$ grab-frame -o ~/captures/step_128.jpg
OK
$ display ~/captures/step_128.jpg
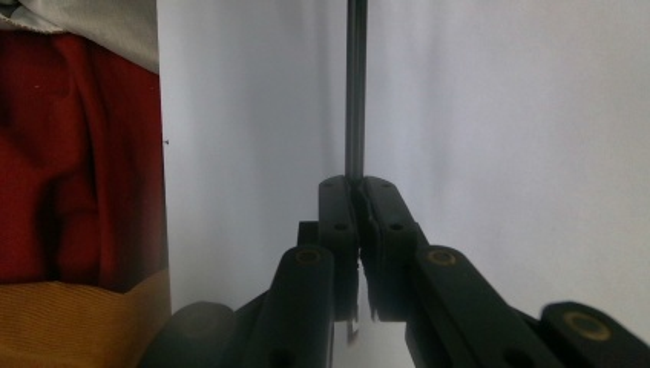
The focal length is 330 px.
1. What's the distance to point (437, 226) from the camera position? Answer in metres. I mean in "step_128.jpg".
0.151
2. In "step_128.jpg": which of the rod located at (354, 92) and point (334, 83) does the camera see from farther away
point (334, 83)
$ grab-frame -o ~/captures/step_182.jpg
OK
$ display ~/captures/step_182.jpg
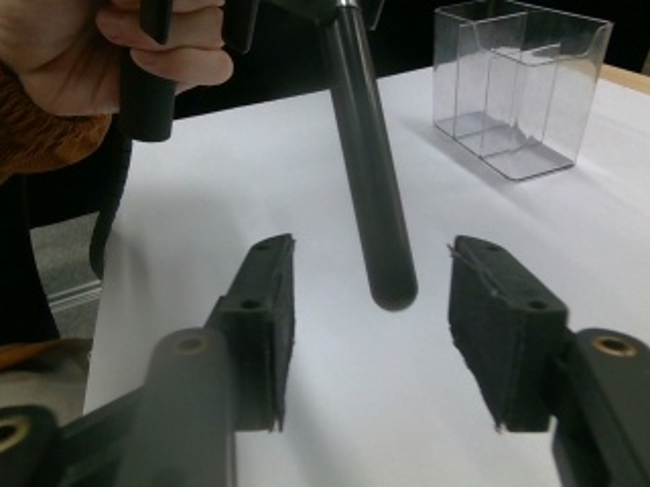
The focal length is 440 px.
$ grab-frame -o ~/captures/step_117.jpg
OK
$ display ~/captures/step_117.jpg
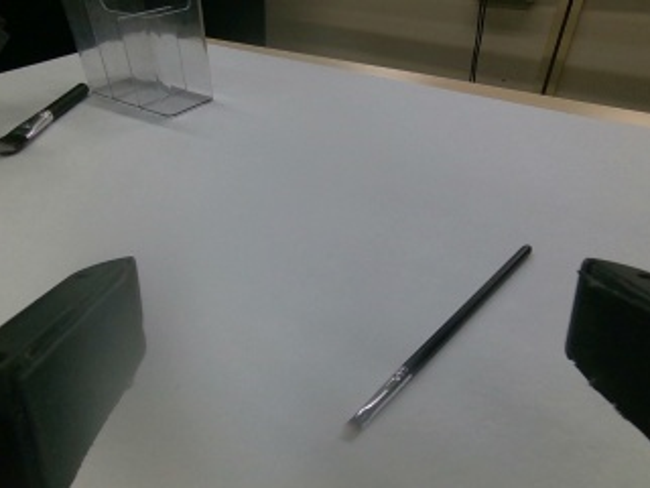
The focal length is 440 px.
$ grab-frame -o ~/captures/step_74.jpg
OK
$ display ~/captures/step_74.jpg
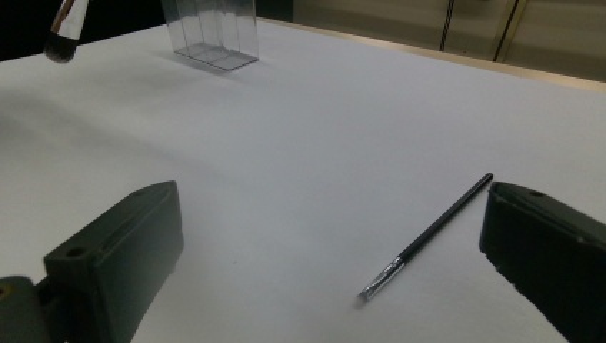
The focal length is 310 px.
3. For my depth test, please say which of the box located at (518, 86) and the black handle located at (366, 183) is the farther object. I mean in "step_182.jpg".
box
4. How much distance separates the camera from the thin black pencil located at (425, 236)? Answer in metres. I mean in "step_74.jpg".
0.188
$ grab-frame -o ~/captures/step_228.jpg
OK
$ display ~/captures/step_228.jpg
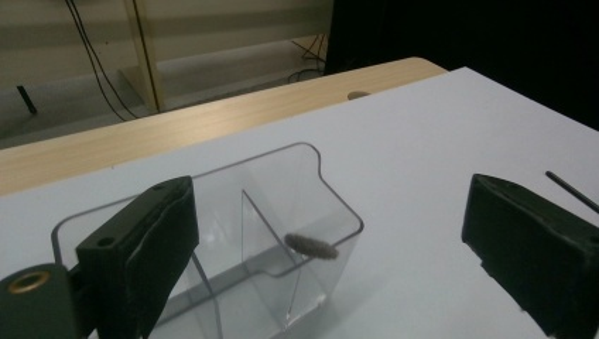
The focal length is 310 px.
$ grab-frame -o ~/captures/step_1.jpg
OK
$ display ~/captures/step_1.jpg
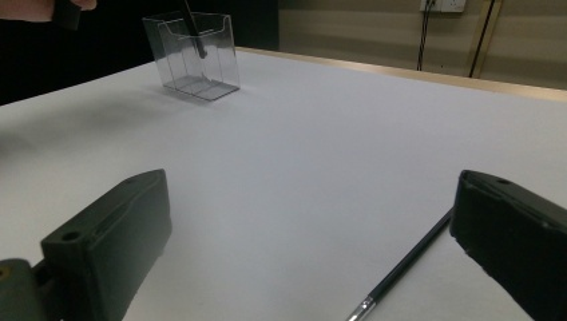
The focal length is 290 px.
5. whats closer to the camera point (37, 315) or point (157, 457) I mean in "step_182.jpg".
point (157, 457)
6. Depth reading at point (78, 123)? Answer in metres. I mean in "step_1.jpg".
0.372
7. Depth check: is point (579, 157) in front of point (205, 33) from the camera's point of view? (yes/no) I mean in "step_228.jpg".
yes
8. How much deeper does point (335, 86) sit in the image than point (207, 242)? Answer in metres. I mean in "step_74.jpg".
0.171
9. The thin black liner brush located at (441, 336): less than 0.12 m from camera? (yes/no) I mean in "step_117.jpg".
no
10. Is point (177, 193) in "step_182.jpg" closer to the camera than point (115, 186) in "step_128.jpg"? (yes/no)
no
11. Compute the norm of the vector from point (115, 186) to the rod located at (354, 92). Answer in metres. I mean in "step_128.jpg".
0.194
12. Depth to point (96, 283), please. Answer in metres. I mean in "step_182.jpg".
1.308
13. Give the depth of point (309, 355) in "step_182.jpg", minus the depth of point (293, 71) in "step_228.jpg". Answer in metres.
-1.696
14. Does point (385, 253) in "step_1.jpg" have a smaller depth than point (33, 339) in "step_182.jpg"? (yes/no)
yes
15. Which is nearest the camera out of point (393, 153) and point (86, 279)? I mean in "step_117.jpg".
point (86, 279)
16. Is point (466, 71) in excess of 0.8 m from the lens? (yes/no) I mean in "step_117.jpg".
yes
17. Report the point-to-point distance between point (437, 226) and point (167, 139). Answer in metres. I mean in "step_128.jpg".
0.136
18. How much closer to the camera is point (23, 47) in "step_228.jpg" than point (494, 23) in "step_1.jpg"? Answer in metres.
0.180
